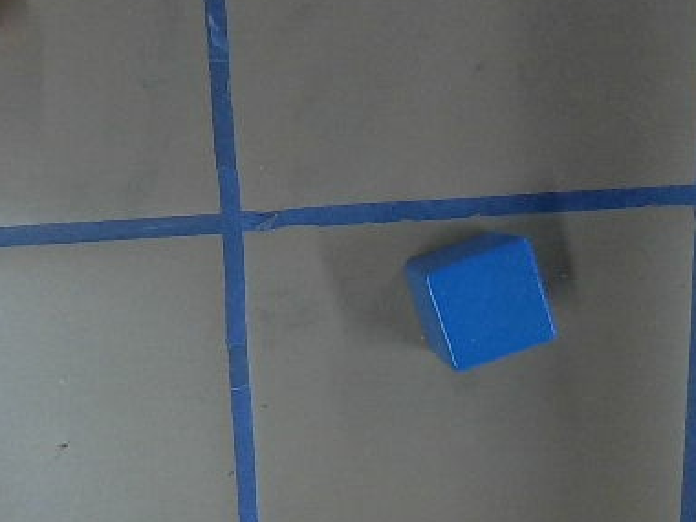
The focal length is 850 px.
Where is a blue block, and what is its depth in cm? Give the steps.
Position in the image: (478, 297)
Endpoints: (462, 243), (500, 356)
Size in pixels = sqrt((500 - 462)^2 + (356 - 243)^2) = 119 px
Physical size ≈ 5.5 cm
Depth = focal length * physical size / size in pixels = 850 * 5.5 / 119 = 39.3 cm
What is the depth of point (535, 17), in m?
0.405
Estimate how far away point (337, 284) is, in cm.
42.8
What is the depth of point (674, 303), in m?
0.434
